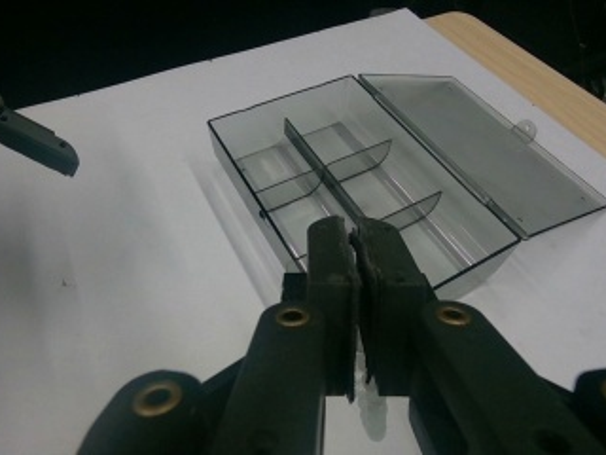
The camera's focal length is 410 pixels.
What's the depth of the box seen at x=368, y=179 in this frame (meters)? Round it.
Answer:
0.32 meters
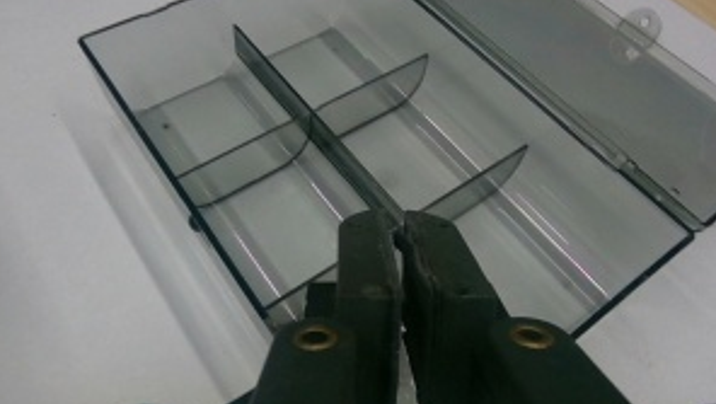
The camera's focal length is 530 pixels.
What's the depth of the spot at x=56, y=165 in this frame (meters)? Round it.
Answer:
0.21 meters
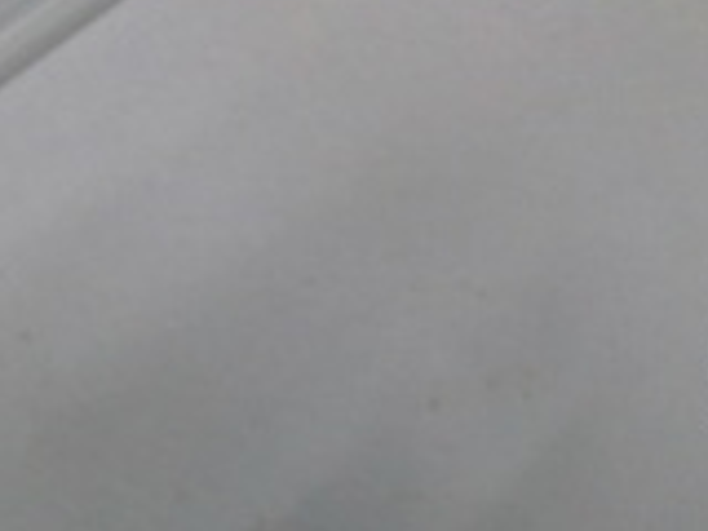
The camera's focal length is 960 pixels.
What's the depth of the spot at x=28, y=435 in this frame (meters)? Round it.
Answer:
0.15 meters
